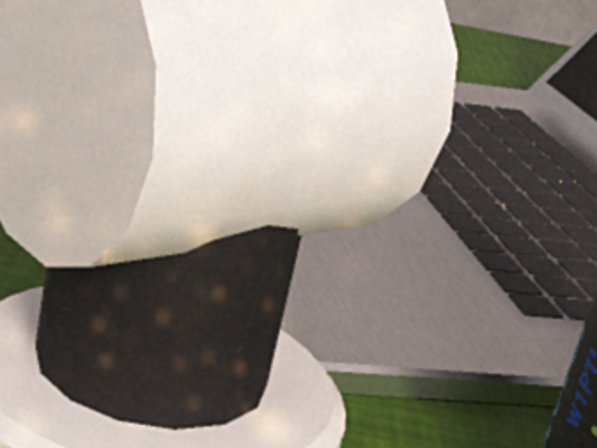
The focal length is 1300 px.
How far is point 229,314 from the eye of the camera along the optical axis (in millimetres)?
314

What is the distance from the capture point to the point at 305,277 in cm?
48.1

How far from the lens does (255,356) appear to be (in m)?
0.328

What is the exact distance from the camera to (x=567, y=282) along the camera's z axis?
0.527 meters

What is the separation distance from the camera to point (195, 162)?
0.271 meters

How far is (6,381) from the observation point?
32.5 cm

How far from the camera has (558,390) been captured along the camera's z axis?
447mm
